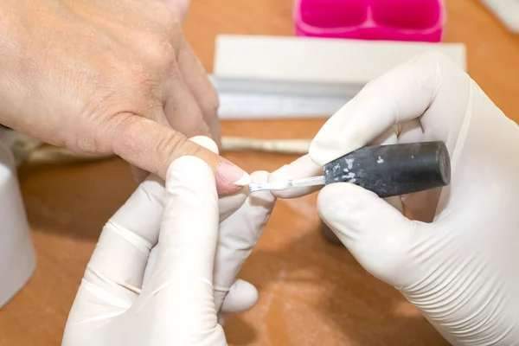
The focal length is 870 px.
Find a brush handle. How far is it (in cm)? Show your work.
Location: (394, 168)
Edge pixels: (324, 171), (450, 165)
Size in pixels = sqrt((450 - 324)**2 + (171 - 165)**2) = 126 px
Physical size ~ 4.6 cm
Distance = focal length * physical size / size in pixels = 870 * 4.6 / 126 = 31.8 cm
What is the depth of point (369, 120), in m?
0.337
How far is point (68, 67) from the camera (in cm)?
35.5
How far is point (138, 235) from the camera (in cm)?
36.1
